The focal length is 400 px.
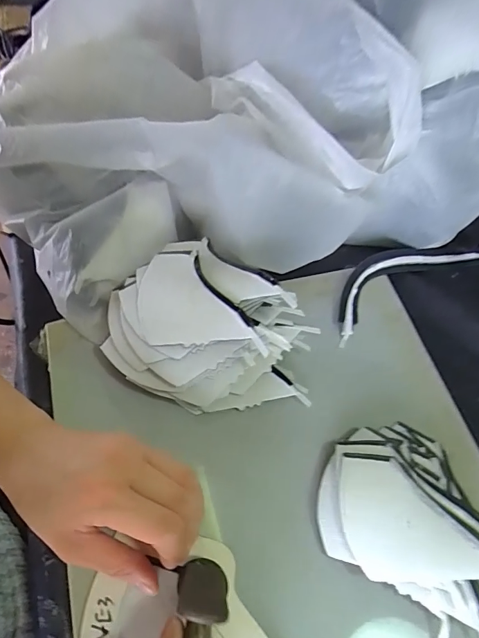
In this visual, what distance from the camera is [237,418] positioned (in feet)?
0.93

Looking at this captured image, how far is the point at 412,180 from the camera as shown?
1.164 ft

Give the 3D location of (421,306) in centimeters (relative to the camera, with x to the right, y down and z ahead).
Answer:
(15.1, -0.3, 37.8)

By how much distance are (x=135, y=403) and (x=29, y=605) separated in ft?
0.60

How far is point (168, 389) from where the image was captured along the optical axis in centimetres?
26.7

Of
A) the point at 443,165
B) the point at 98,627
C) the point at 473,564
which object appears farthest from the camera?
the point at 443,165

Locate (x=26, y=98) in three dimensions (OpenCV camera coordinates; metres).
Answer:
(-0.158, -0.154, 0.316)

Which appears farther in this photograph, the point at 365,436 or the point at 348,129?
the point at 348,129

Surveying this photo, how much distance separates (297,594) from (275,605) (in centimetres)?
1.6

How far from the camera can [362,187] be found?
0.30 meters

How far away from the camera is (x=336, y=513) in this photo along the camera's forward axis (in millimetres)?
242

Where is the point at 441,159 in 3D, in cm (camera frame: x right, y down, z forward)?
(14.1, -10.6, 34.6)

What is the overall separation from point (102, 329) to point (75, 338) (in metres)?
0.02

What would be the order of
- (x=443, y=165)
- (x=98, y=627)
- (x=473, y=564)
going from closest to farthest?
(x=98, y=627), (x=473, y=564), (x=443, y=165)

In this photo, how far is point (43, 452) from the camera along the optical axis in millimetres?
206

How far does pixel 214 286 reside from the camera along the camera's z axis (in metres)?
0.28

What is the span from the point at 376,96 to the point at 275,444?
0.25 meters

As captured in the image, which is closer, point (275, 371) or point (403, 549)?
point (403, 549)

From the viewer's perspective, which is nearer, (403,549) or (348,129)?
(403,549)

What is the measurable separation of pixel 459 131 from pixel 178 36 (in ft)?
0.71

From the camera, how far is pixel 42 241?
308 millimetres

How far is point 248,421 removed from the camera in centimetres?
28.4

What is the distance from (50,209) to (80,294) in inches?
2.73
